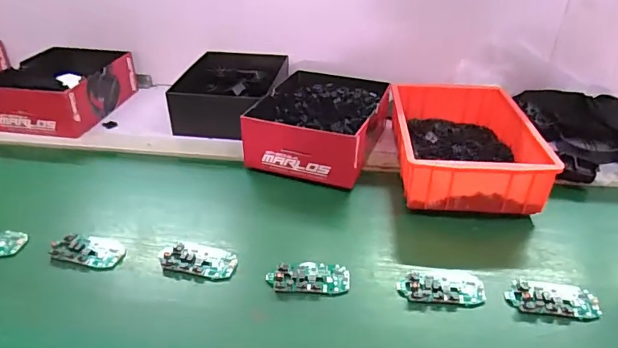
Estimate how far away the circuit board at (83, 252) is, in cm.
58.8
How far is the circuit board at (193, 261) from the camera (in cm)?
57.9
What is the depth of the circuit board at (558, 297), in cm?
53.0
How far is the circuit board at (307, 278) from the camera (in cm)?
55.1
